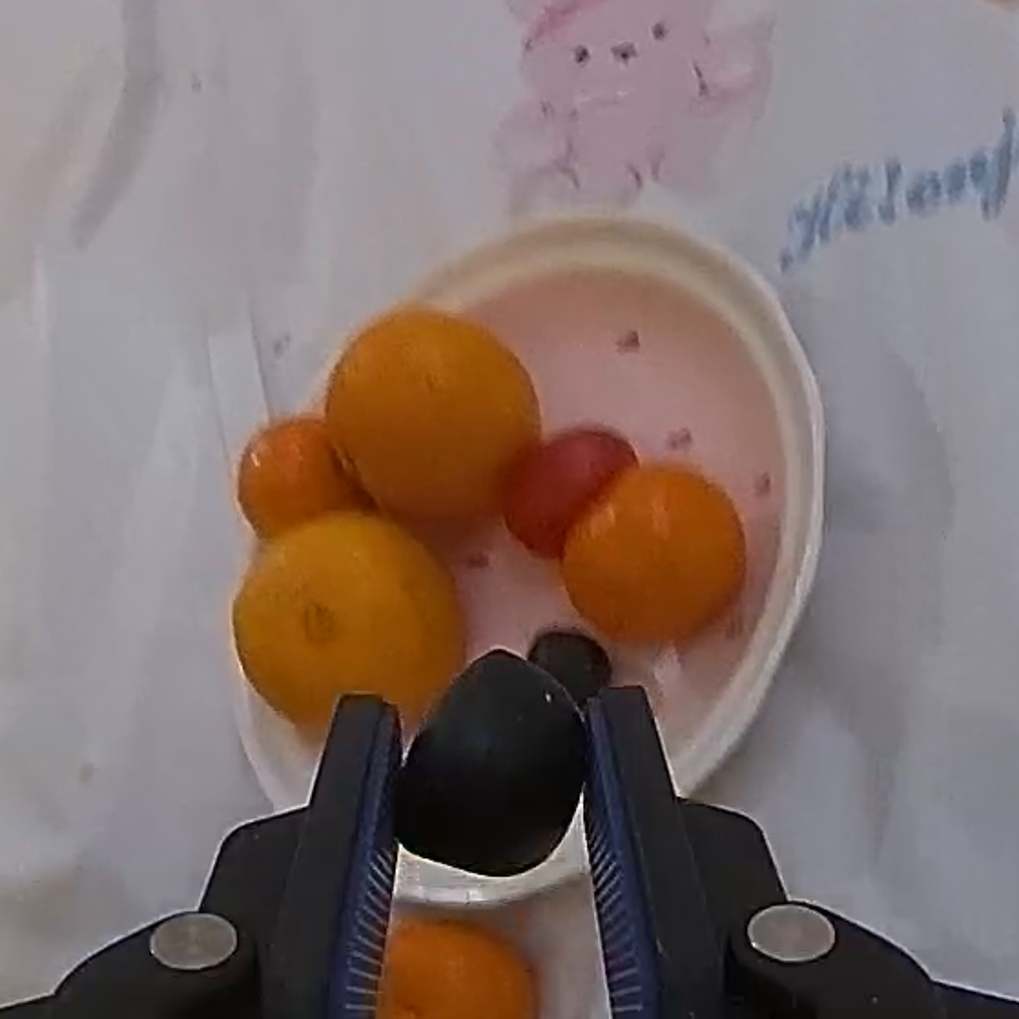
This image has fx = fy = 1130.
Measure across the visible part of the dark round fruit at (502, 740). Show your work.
Actual size ~ 2.5 cm
Edge pixels: (464, 872), (527, 659)
Apparent size = sqrt((527 - 464)**2 + (872 - 659)**2) = 222 px
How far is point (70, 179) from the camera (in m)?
0.51
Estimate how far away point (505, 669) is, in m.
0.13
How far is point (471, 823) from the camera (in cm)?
11.6
